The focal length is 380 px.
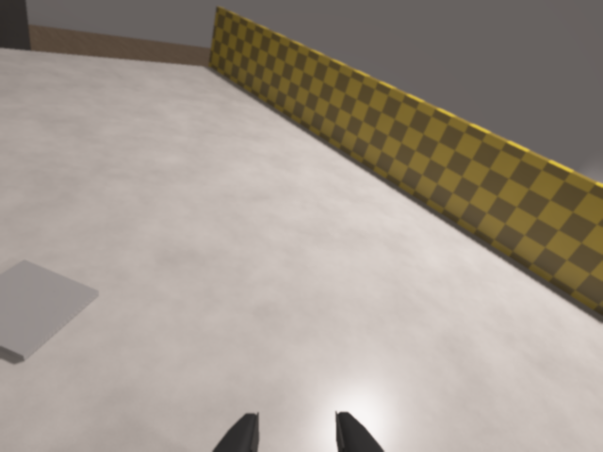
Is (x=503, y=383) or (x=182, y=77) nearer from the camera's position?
(x=503, y=383)

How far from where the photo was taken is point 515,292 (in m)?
0.53

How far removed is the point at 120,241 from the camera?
0.40 m

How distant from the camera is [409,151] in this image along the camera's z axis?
703 mm

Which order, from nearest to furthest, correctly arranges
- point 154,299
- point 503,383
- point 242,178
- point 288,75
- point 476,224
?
point 154,299 → point 503,383 → point 242,178 → point 476,224 → point 288,75

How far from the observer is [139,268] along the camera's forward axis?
37.3 cm

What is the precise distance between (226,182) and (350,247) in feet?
0.69

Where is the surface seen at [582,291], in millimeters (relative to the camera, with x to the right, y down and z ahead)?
(415, 97, 554)

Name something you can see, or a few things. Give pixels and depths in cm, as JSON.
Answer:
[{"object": "tile", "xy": [37, 306], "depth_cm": 30.1}]

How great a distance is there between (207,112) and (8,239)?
1.639ft

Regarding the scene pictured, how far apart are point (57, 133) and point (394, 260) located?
0.52 metres

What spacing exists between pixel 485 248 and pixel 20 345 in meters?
0.62

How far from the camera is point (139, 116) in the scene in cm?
67.3

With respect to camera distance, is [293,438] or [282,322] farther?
[282,322]

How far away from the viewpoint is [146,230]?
42.4 centimetres

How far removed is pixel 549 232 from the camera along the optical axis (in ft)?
1.86

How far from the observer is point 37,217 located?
15.44 inches

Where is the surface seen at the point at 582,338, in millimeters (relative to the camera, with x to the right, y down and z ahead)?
(362, 145, 483)
